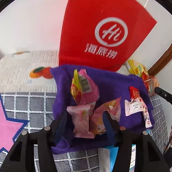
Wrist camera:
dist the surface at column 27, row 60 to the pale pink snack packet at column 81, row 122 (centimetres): 27
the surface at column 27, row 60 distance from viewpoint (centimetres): 23
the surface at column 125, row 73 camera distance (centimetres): 36
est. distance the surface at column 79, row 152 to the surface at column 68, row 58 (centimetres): 25
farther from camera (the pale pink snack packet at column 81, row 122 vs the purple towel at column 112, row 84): purple towel
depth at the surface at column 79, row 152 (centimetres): 14
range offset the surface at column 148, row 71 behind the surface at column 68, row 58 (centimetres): 32
